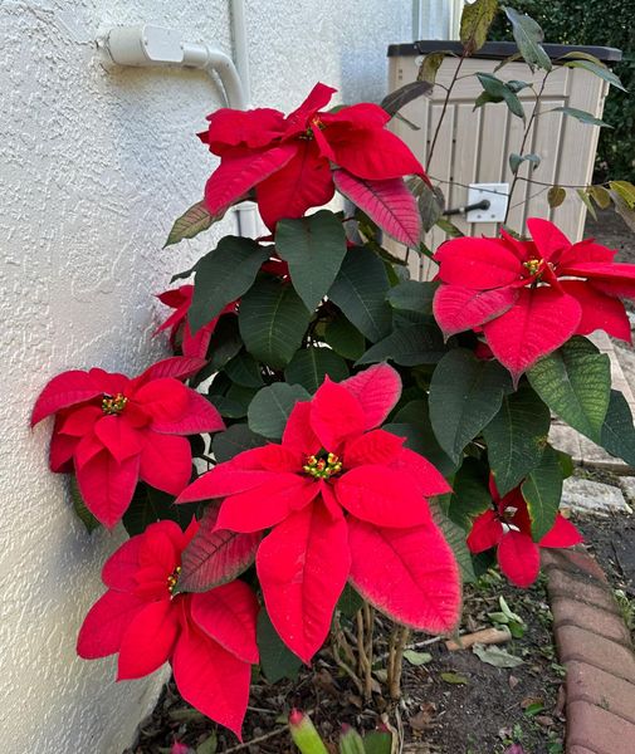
* **front-most of the surface at (189, 192), the surface at (48, 68):** the surface at (48, 68)
* **depth at the surface at (336, 569):** 1.06 m
* **the green leaf located at (464, 398) range from camera:** 1.20 m
* **the surface at (106, 279) camera depth:** 1.37 m
